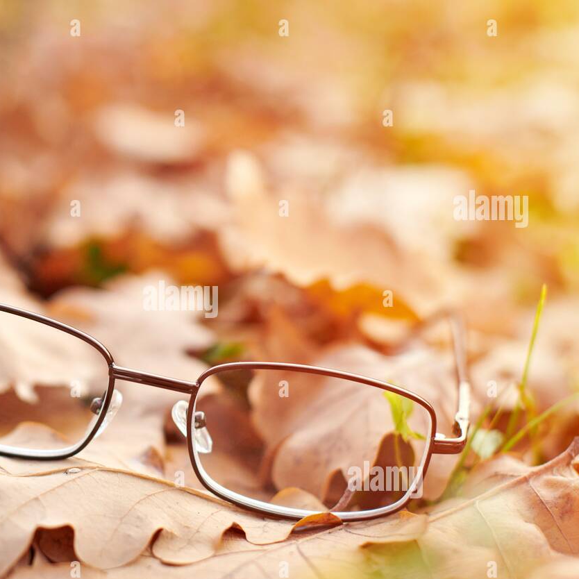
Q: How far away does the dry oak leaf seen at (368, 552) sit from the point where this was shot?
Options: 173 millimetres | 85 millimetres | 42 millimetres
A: 173 millimetres
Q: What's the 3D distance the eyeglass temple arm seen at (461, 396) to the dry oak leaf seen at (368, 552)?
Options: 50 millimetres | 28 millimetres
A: 50 millimetres
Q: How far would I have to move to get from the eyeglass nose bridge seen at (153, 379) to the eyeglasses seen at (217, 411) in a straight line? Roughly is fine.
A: 23 millimetres.
